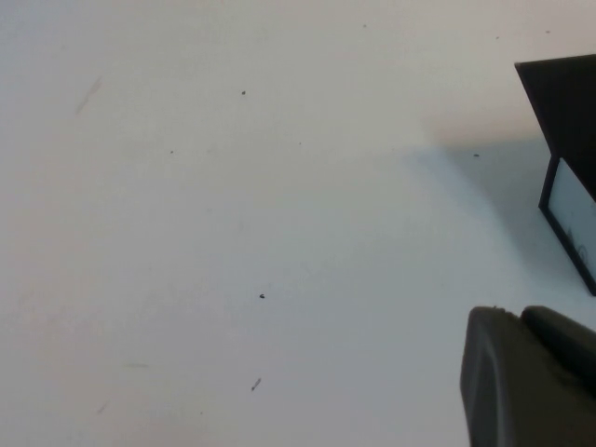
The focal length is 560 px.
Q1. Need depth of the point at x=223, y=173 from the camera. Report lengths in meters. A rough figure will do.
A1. 0.40

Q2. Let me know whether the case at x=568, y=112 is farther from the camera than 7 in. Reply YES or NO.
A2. YES

